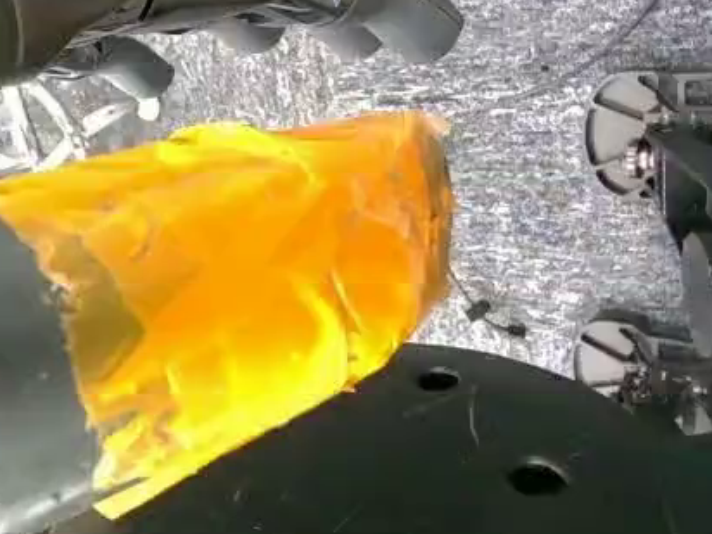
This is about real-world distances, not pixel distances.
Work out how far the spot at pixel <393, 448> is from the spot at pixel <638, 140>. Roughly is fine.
43 centimeters
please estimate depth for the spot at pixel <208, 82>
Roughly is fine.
76 centimeters
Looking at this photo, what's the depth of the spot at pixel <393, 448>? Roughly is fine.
13 centimeters
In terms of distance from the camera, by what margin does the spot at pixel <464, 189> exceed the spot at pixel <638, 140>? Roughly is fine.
15 centimeters
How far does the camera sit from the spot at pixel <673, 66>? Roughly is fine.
53 centimeters
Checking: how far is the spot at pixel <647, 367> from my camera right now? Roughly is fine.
61 centimeters
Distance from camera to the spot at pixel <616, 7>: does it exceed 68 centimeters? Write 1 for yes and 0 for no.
0
